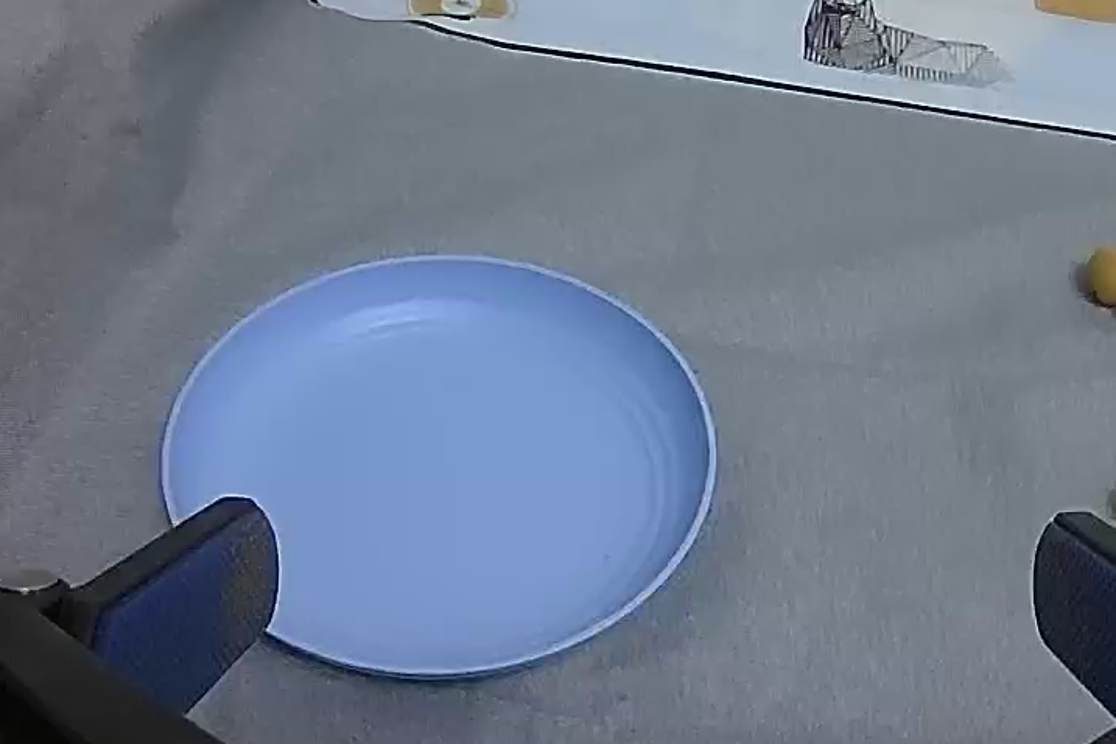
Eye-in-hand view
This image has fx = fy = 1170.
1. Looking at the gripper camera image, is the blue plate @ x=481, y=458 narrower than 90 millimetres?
No.
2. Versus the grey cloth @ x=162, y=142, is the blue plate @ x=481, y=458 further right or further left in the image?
Right.
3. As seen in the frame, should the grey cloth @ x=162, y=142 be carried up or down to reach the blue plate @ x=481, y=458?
Down.
